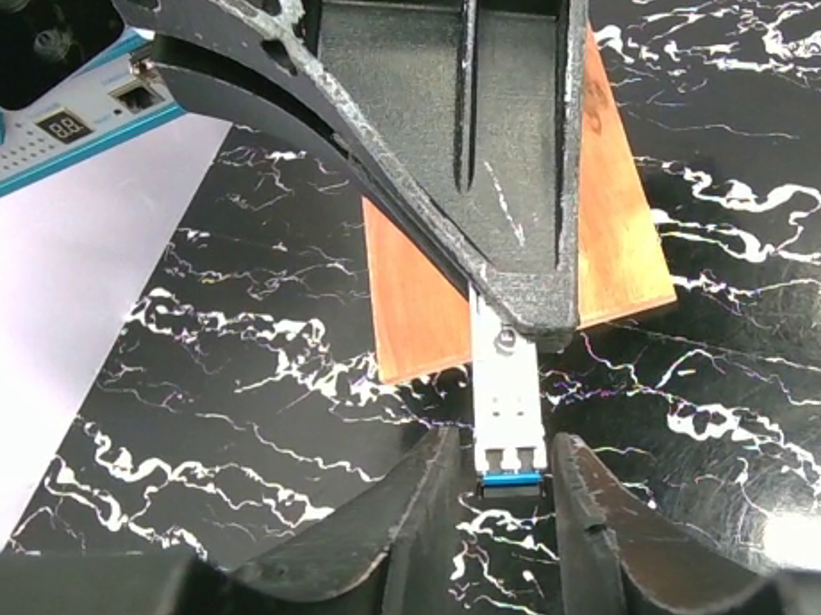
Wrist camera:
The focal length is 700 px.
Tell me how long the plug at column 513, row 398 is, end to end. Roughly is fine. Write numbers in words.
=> three centimetres
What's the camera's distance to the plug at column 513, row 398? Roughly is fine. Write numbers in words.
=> fourteen centimetres
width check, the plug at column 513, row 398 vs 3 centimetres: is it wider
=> no
